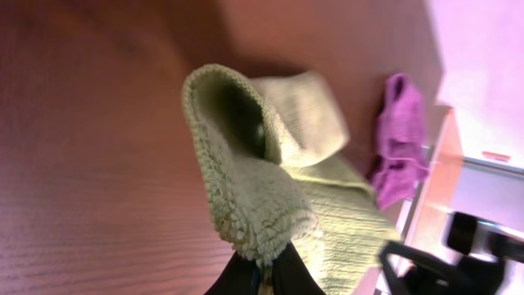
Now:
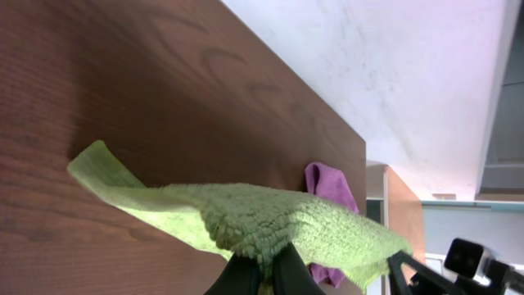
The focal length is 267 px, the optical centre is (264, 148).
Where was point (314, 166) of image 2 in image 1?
[400, 78]
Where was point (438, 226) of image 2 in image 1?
[469, 186]
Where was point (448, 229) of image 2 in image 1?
[478, 191]
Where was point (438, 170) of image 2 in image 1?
[510, 125]
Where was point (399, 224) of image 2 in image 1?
[441, 173]
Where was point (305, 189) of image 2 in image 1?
[382, 105]
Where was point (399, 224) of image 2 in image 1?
[441, 172]
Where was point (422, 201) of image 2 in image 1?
[465, 158]
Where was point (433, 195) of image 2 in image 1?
[483, 153]
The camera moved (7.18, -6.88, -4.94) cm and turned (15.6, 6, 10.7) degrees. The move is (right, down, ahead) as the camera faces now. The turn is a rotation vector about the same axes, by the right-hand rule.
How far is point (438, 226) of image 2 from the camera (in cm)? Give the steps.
Same point in image 1: (469, 186)
Lens distortion: small
Corrected for the turn = (469, 186) rotated by (-15.6, -6, -10.7) degrees = (448, 222)
Disparity in x = 448 − 438 = 10 px
Pixels from centre = 448 − 264 = 184 px
Depth = (focal length × move right − pixels from centre × move ahead) ÷ disparity = (267 × 7.18 − 184 × (-4.94)) ÷ 10 = (1917.06 − (-908.96)) ÷ 10 = 2826.02 ÷ 10 = 282.6 cm
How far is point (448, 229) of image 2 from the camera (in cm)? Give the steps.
Same point in image 1: (478, 191)
Lens distortion: small
Corrected for the turn = (478, 191) rotated by (-15.6, -6, -10.7) degrees = (457, 225)
Disparity in x = 457 − 448 = 9 px, too small to triangulate
Depth ≈ 278.2 cm
